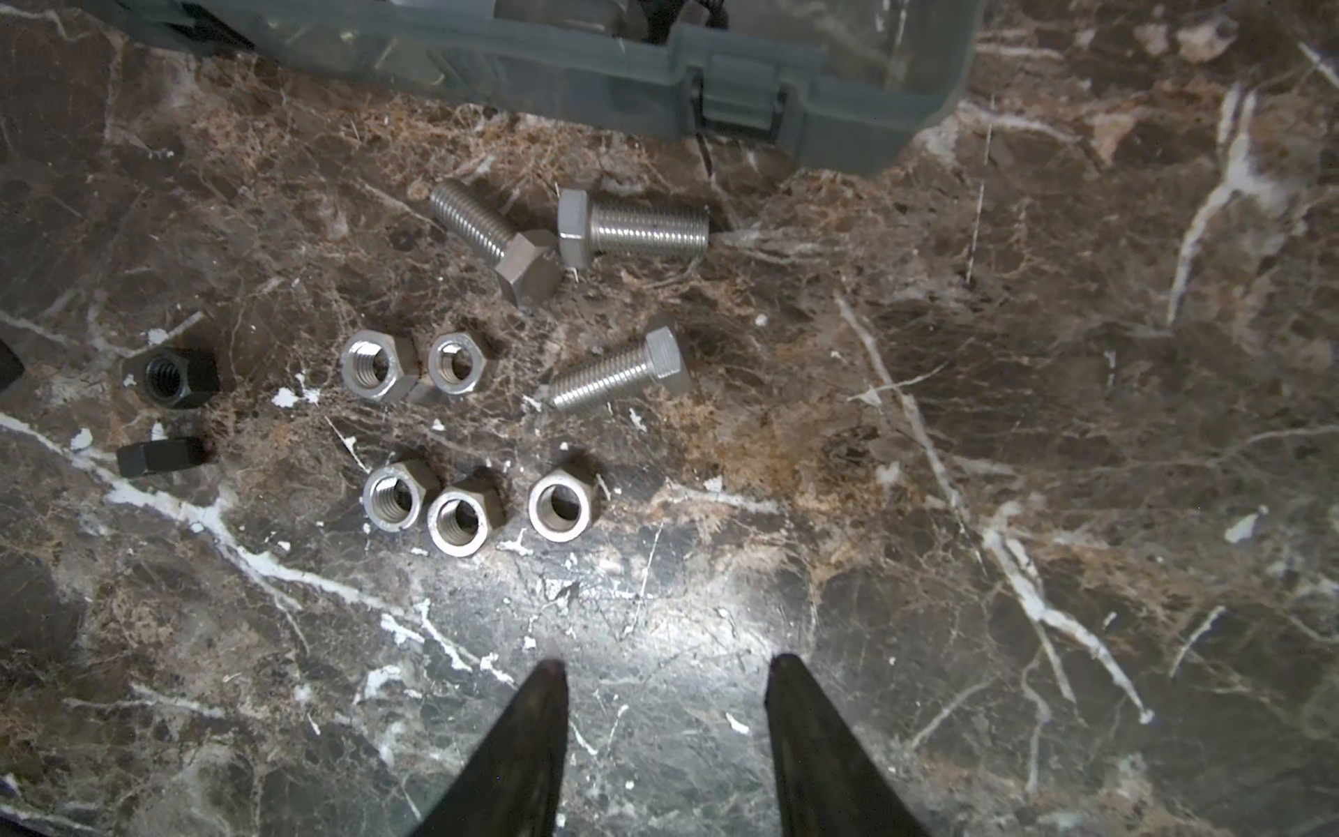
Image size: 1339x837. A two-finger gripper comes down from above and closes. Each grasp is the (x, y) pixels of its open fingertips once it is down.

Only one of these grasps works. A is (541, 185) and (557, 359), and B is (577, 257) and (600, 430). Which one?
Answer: A

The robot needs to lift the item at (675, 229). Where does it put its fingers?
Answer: [[489, 276], [732, 230]]

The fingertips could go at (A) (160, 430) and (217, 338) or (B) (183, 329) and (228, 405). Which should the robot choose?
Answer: B

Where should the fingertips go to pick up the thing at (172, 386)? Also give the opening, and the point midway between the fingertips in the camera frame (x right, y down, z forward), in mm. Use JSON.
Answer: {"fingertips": [[125, 407], [258, 347]], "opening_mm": 68, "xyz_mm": [-197, -14, 194]}

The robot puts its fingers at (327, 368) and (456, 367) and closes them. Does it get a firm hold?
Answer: No

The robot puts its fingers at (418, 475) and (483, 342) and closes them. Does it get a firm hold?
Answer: No

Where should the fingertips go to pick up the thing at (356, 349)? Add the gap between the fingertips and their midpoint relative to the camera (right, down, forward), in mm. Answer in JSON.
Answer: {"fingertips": [[390, 430], [391, 305]], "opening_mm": 45, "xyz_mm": [-108, -17, 184]}

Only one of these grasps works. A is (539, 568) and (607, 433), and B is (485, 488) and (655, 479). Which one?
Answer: A

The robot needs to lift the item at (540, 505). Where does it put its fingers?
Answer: [[536, 446], [604, 552]]

